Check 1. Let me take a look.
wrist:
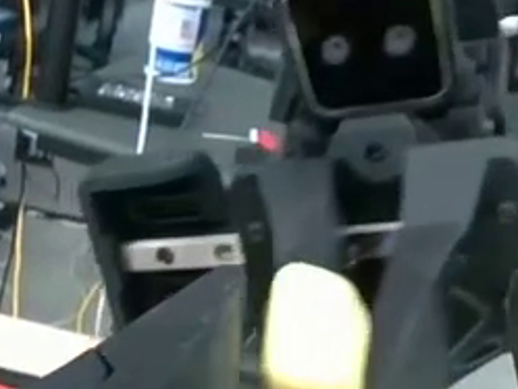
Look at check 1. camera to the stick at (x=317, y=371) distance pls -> 117 mm
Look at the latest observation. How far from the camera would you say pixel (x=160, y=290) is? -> 223 mm
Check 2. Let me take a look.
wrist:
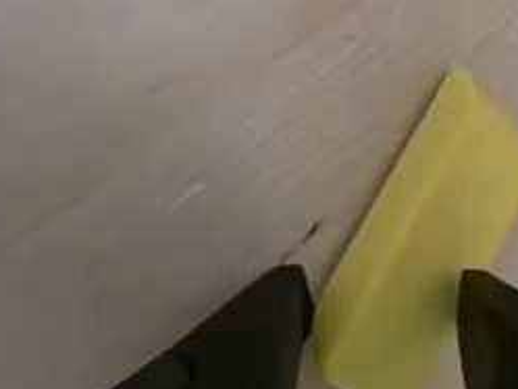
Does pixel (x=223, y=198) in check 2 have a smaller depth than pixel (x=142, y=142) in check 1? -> yes
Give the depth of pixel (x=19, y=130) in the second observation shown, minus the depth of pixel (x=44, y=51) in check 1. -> -1031 mm
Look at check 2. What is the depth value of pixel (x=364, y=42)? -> 92 mm
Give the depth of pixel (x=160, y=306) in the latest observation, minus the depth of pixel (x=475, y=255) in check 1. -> -76 mm
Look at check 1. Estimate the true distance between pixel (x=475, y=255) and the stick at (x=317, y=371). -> 68 mm
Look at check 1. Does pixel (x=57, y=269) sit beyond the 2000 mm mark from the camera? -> yes
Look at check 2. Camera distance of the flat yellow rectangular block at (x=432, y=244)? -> 98 mm
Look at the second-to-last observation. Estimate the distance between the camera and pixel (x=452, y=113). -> 197 mm
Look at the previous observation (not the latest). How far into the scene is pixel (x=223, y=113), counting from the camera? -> 1267 mm
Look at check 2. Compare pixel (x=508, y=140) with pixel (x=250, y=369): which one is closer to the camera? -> pixel (x=250, y=369)
